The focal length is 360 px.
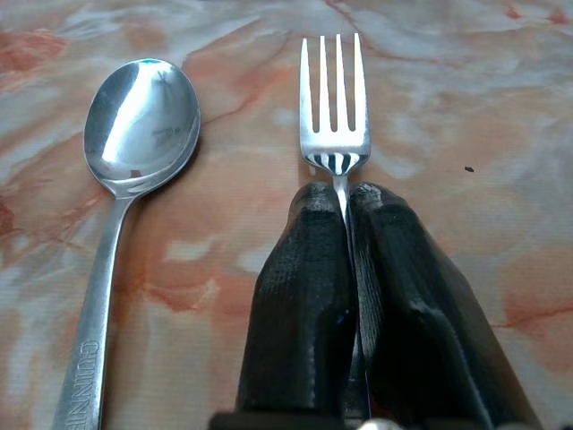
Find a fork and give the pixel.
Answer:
[335,143]

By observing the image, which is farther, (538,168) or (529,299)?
(538,168)

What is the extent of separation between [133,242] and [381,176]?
84mm

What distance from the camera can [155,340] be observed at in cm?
9.2

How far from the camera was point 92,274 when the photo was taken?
10.3cm

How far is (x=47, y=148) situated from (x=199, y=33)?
0.336 ft

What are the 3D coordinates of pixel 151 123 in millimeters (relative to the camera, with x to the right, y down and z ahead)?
(-48, -31, 128)

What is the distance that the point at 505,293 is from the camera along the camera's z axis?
9.9cm

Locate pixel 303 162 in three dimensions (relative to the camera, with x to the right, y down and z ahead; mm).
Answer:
(6, -18, 131)

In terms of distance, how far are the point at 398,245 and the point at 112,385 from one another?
75mm

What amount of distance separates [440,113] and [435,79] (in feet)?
0.088

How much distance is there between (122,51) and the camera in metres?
0.186

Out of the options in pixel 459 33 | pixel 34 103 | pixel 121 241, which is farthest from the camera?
pixel 459 33

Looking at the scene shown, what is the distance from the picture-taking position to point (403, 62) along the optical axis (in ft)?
0.575

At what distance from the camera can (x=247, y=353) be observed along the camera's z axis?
7.1 centimetres

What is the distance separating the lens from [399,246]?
72mm

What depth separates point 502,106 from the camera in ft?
0.501

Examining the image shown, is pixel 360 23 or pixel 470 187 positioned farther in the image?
pixel 360 23
